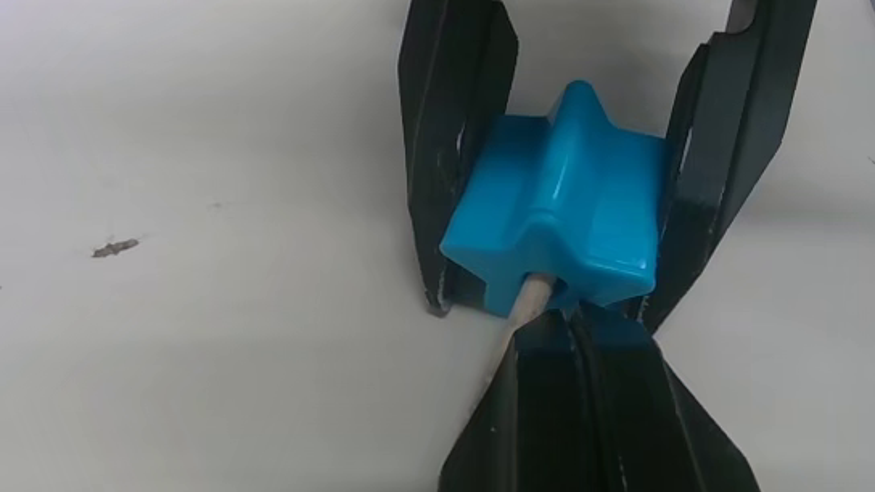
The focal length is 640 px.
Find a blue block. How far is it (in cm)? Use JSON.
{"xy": [555, 216], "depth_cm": 8.8}
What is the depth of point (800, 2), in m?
0.094
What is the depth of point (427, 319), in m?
0.111
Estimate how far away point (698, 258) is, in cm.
9.8
